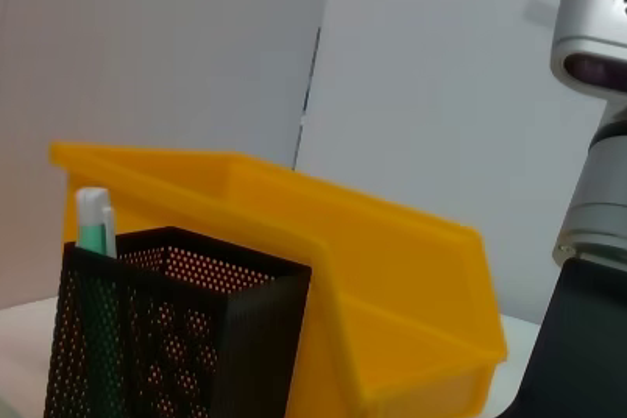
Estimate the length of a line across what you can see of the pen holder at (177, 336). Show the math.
True span ~ 9.5 cm
Opposite edges: (51, 373), (282, 416)
Apparent span = sqrt((282 - 51)**2 + (416 - 373)**2) = 235 px
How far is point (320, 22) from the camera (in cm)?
86.9
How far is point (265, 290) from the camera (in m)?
0.361
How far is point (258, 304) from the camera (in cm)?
35.6
